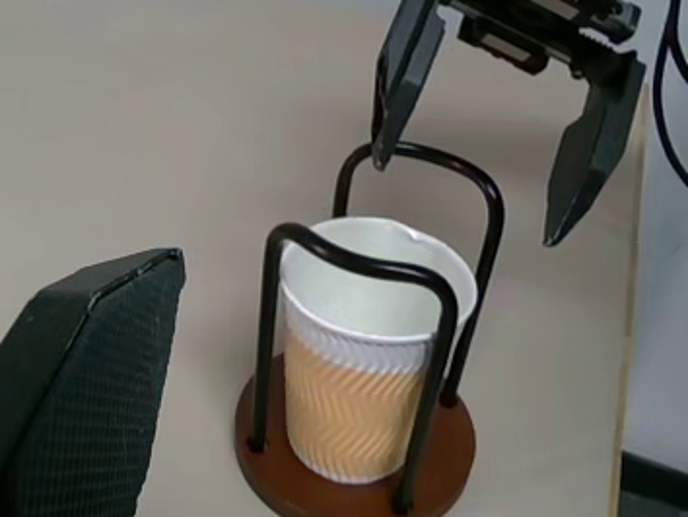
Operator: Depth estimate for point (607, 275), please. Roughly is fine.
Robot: Estimated at 0.43 m.
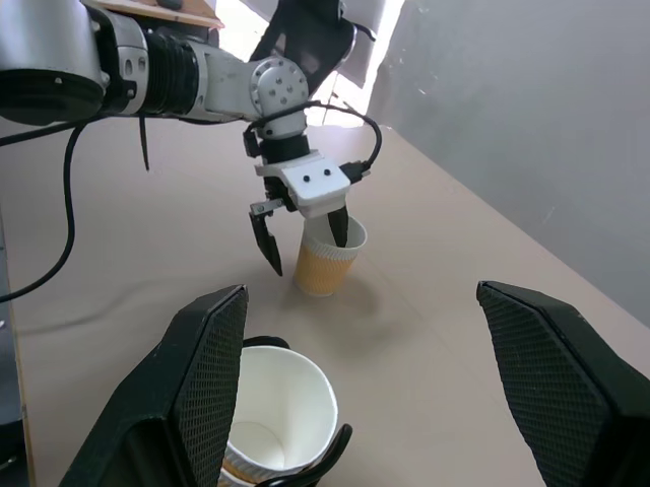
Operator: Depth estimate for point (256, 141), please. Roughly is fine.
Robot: Estimated at 0.38 m.
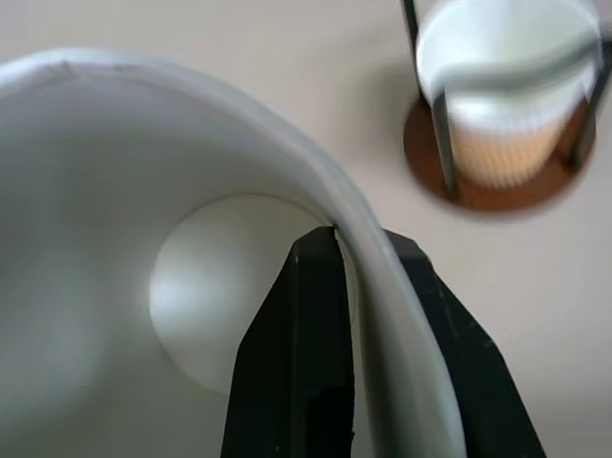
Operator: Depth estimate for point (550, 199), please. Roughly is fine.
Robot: Estimated at 0.25 m.
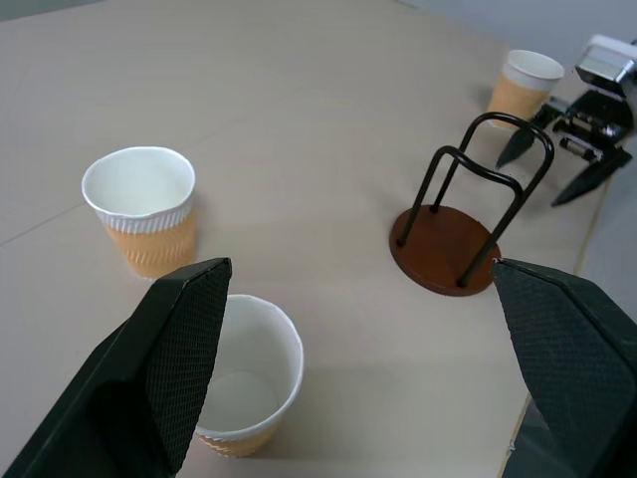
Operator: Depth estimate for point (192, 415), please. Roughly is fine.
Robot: Estimated at 0.08 m.
